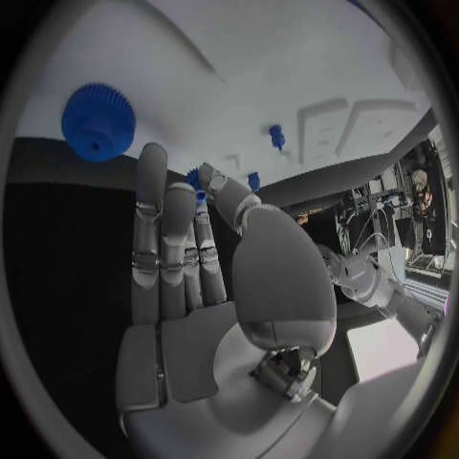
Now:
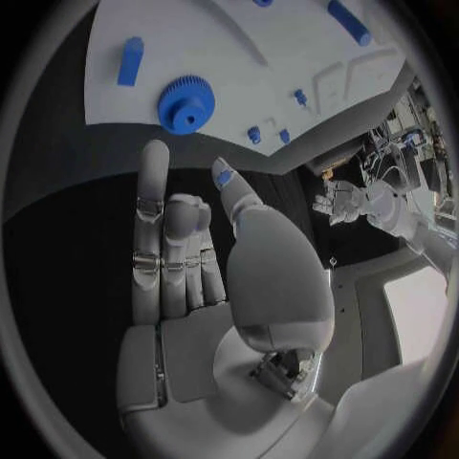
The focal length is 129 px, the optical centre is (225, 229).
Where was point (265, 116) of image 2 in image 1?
[227, 150]
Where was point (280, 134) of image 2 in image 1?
[248, 177]
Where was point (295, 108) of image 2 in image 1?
[269, 150]
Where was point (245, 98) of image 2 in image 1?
[189, 122]
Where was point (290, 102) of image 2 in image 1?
[262, 141]
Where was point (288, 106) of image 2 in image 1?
[259, 145]
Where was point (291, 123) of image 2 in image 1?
[261, 168]
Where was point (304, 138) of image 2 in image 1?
[280, 185]
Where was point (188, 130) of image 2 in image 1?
[100, 159]
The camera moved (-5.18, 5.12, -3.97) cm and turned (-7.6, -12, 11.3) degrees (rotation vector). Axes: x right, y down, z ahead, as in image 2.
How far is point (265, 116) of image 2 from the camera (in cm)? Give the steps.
In image 1: (227, 150)
Lens distortion: too large to triangulate
Estimated depth ≈ 17.2 cm
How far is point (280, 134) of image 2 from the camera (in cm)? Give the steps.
In image 1: (248, 177)
Lens distortion: too large to triangulate
Estimated depth ≈ 23.1 cm
